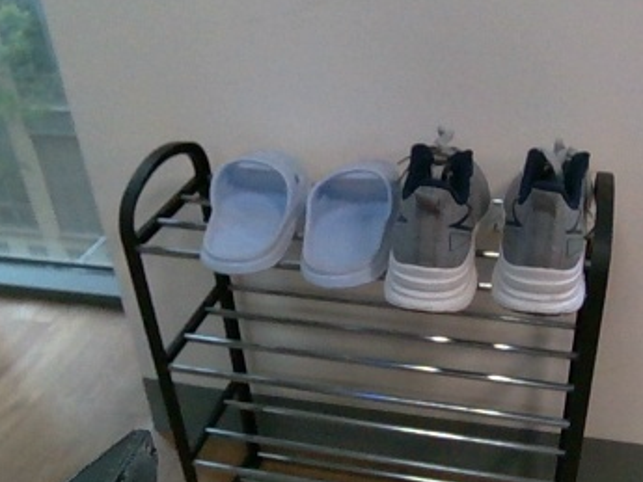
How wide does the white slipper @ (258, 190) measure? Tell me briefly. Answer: About 9.0 centimeters.
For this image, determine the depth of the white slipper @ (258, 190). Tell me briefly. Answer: The depth is 74.4 centimeters.
